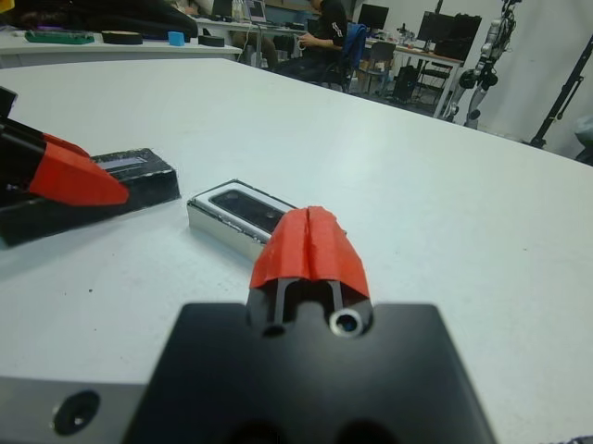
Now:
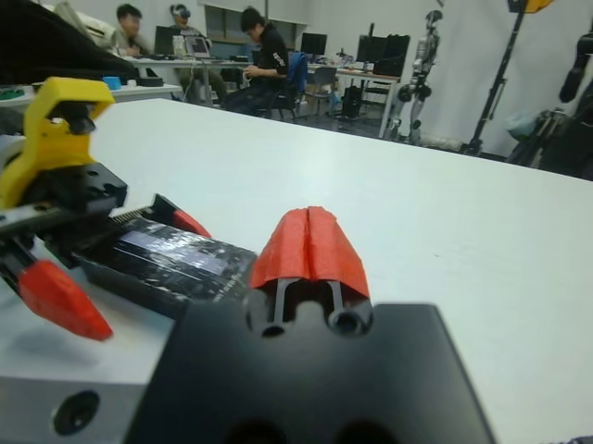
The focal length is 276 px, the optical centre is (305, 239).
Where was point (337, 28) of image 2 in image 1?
[401, 2]
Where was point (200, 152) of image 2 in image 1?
[268, 118]
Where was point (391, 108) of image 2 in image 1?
[449, 94]
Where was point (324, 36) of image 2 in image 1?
[386, 9]
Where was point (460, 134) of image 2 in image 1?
[521, 131]
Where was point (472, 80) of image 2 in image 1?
[544, 72]
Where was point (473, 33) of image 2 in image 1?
[553, 22]
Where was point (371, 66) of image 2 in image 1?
[432, 45]
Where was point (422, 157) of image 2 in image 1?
[503, 150]
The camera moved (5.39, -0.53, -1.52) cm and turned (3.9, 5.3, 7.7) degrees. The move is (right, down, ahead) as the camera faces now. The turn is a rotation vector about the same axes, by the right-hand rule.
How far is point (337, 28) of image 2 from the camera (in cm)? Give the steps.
Same point in image 1: (401, 2)
Lens distortion: small
Without the rotation = (401, 2) rotated by (-3.9, -5.3, -7.7) degrees = (340, 29)
Parallax in x = 340 − 337 = 3 px, too small to triangulate
Depth by eye ≈ 342.3 cm
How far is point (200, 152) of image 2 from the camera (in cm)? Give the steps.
Same point in image 1: (268, 118)
Lens distortion: small
Without the rotation = (268, 118) rotated by (-3.9, -5.3, -7.7) degrees = (228, 145)
Parallax in x = 228 − 200 = 28 px
Pixels from centre = 228 − 305 = -77 px
Depth = (focal length × move right − pixels from centre × move ahead) ÷ parallax = (276 × 5.39 − (-77) × (-1.52)) ÷ 28 = (1487.64 − 117.04) ÷ 28 = 1370.6 ÷ 28 = 48.9 cm
